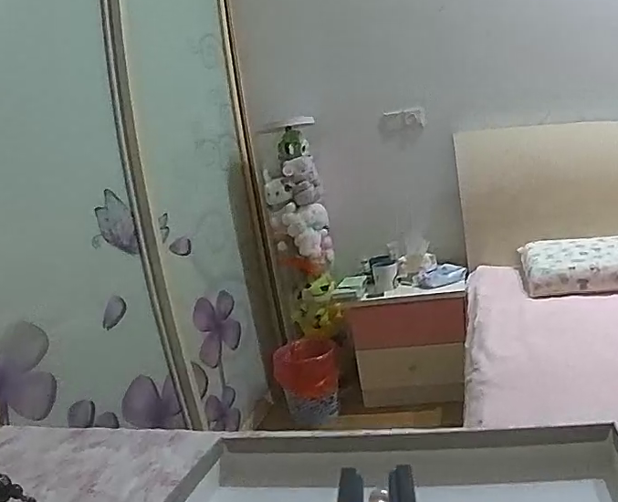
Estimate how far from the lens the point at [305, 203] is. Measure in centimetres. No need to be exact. 226 cm
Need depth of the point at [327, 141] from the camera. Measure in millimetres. 2370 mm
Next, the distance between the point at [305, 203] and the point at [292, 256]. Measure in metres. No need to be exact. 0.22 m
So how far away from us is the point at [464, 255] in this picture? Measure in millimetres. 2265 mm
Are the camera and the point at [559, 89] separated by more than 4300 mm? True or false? false
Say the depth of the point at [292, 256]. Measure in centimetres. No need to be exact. 231 cm
